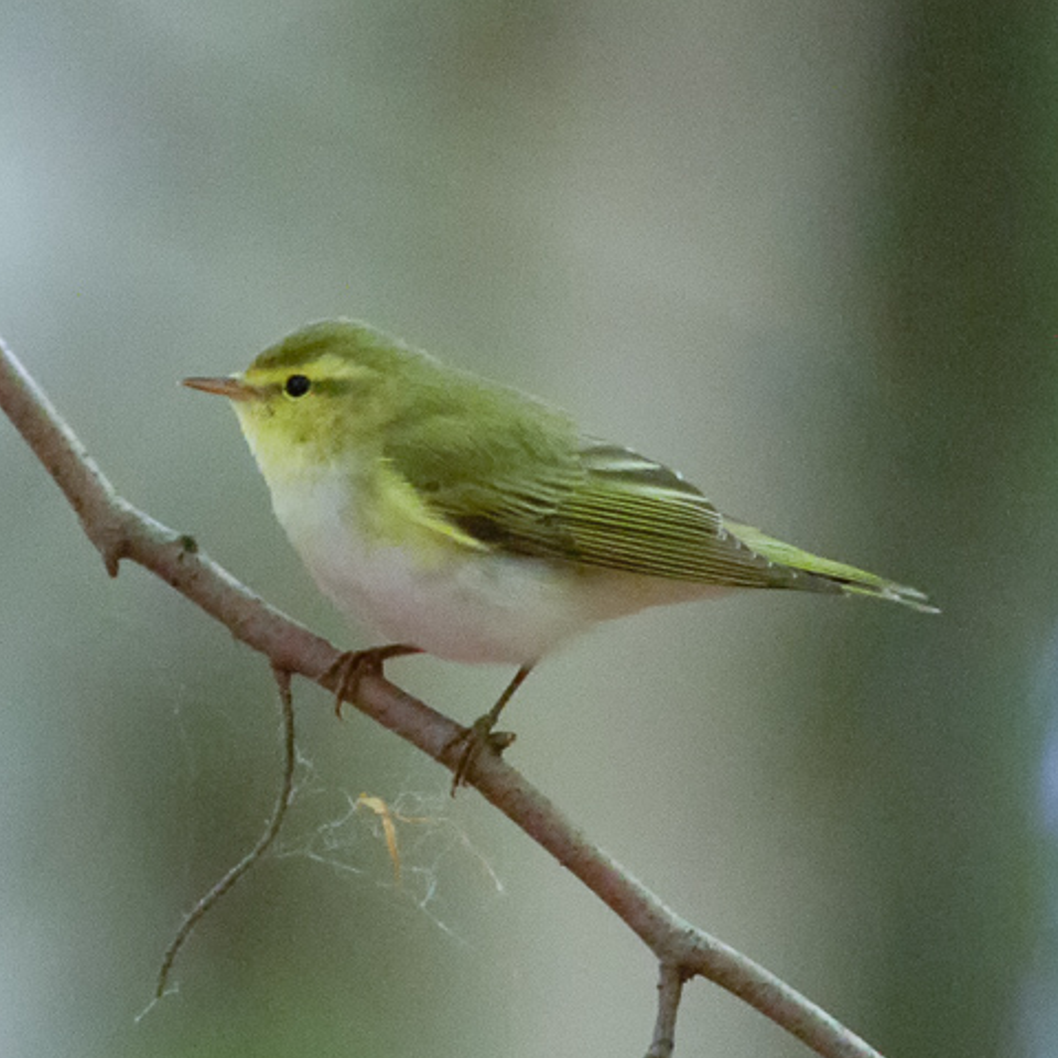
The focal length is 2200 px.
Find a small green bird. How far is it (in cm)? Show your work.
Pixel: (483, 514)
Edge pixels: (192, 386), (931, 609)
Size in the image = sqrt((931 - 192)**2 + (609 - 386)**2) = 772 px
Actual size ~ 12.1 cm
Depth = focal length * actual size / size in the image = 2200 * 12.1 / 772 = 34.5 cm
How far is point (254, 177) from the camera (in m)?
0.438
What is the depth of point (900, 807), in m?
0.431
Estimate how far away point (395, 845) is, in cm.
40.1
